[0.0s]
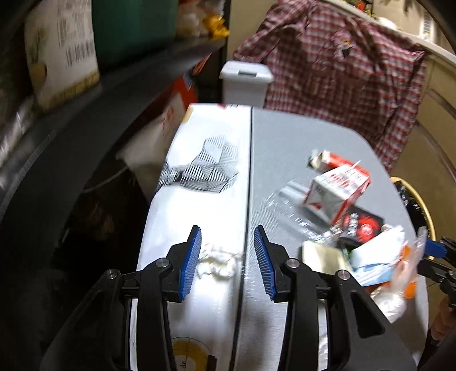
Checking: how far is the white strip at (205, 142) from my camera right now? roughly 28.5 cm
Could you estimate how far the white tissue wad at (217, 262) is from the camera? roughly 16.6 cm
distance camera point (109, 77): roughly 10.1 cm
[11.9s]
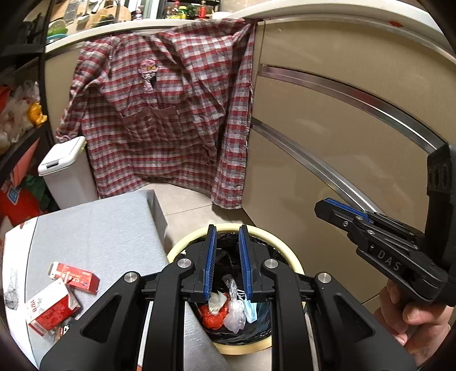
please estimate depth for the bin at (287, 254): roughly 34.0 cm
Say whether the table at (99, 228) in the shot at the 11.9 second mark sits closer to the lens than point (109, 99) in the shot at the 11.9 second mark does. yes
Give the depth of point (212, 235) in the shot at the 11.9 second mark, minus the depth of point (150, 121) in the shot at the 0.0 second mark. -16.6 cm
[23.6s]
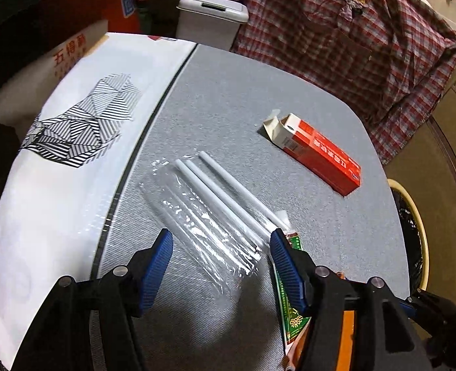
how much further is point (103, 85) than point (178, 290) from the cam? roughly 5.2 cm
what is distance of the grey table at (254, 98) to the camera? roughly 23.0 cm
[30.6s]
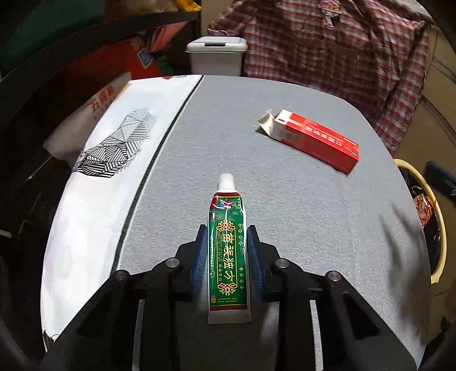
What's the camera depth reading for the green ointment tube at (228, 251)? roughly 11.1 cm
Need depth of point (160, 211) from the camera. roughly 13.5 cm
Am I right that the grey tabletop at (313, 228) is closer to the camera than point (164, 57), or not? yes
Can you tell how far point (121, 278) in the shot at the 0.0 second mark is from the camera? roughly 6.2 cm
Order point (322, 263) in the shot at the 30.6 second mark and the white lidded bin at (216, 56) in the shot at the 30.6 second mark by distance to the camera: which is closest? point (322, 263) in the shot at the 30.6 second mark
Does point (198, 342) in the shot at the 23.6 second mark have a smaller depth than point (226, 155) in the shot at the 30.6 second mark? yes
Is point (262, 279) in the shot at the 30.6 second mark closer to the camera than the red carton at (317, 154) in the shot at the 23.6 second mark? yes
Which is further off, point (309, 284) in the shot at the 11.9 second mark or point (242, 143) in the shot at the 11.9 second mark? point (242, 143) in the shot at the 11.9 second mark
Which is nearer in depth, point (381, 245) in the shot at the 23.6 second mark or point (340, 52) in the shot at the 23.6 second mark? point (381, 245) in the shot at the 23.6 second mark
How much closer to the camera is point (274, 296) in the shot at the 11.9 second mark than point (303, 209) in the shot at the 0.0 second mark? 15.8 cm
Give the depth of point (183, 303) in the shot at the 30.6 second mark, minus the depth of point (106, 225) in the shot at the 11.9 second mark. -20.3 cm
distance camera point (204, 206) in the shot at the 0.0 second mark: roughly 21.0 cm
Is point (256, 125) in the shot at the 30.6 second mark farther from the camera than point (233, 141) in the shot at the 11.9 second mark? no
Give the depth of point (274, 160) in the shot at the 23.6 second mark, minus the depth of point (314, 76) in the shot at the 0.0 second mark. -45.2 cm
